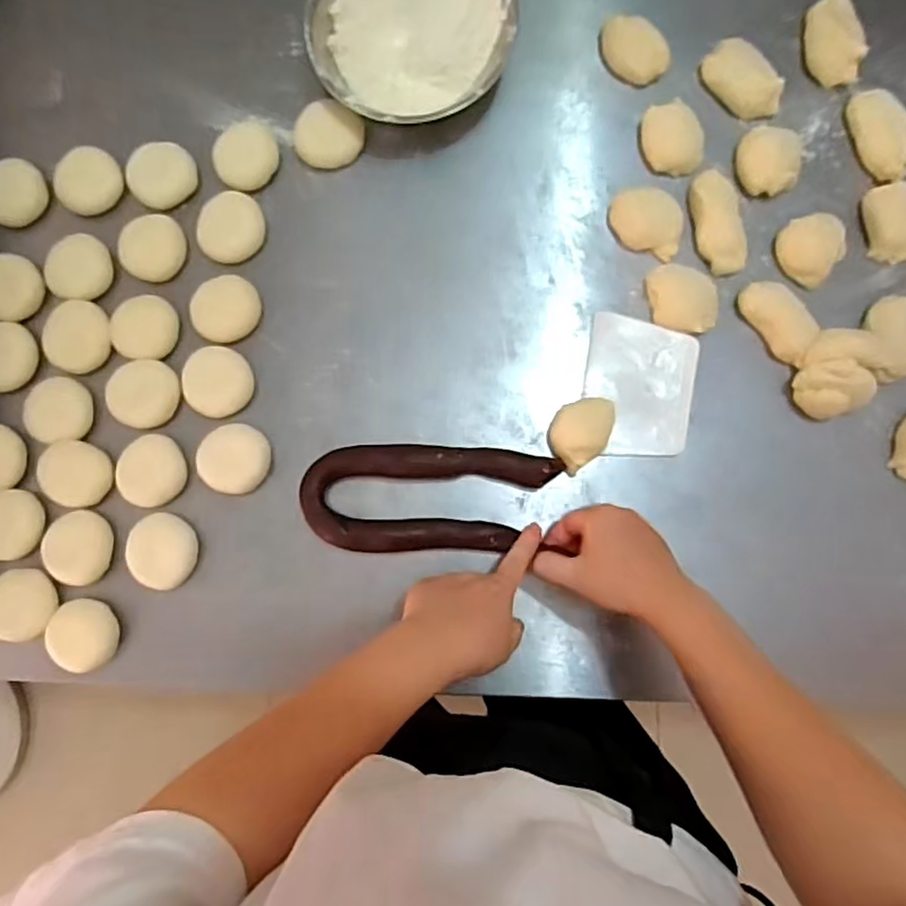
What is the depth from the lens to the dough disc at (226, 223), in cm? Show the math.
Opposite edges: (230, 190), (230, 265)
Physical span across the line of sight ≈ 7.2 cm
Span in the image = 265 - 190 = 75 px
Focal length ≈ 650 px
Distance from the camera = focal length · physical span / span in the image = 650 · 7.2 / 75 = 62.4 cm
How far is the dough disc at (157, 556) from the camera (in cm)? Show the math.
Opposite edges: (162, 511), (162, 591)
Physical span across the line of sight ≈ 7.3 cm
Span in the image = 591 - 511 = 80 px
Distance from the camera = focal length · physical span / span in the image = 650 · 7.3 / 80 = 59.3 cm
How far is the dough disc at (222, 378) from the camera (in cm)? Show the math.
Opposite edges: (181, 382), (255, 382)
Physical span across the line of sight ≈ 7.0 cm
Span in the image = 255 - 181 = 74 px
Distance from the camera = focal length · physical span / span in the image = 650 · 7.0 / 74 = 61.5 cm
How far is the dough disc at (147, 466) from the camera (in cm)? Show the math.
Opposite edges: (151, 433), (151, 509)
Physical span across the line of sight ≈ 7.0 cm
Span in the image = 509 - 433 = 76 px
Distance from the camera = focal length · physical span / span in the image = 650 · 7.0 / 76 = 59.9 cm
